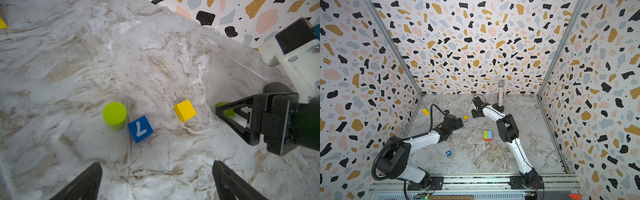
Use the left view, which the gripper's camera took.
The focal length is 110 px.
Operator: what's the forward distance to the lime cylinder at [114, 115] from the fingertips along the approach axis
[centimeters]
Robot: 6.4 centimeters
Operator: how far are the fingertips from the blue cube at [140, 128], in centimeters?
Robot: 8.2 centimeters
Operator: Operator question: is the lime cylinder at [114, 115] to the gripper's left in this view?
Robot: Yep
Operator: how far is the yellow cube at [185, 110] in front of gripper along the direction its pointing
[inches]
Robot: 4.5 inches
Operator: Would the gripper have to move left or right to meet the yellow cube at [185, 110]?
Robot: Right
